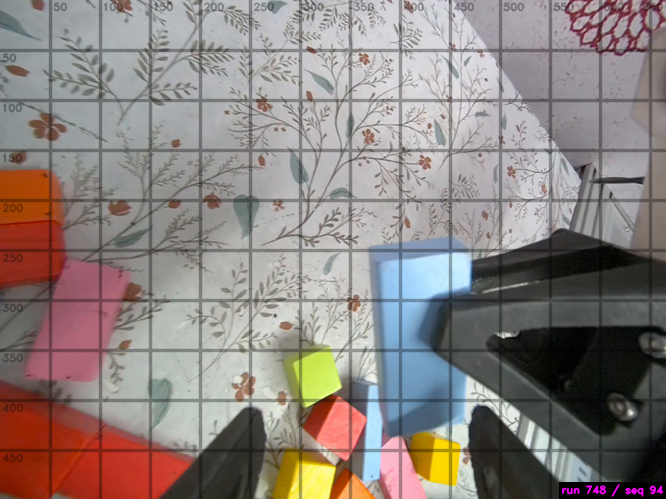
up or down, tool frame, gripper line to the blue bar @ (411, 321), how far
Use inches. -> 1.1 in up.
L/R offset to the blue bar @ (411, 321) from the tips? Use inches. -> 0.5 in to the right.
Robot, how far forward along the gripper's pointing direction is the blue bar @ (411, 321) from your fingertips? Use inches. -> 0.4 in.
